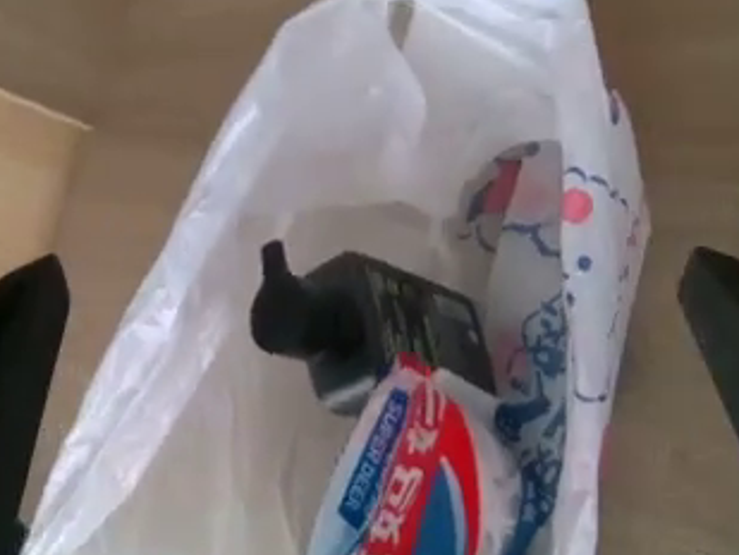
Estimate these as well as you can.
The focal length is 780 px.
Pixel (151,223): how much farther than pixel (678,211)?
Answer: around 0.220 m
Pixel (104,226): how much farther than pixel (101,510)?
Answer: around 0.266 m
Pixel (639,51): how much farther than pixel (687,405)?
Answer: around 0.057 m
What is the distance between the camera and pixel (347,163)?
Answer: around 0.345 m
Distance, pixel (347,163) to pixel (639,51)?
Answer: around 0.150 m
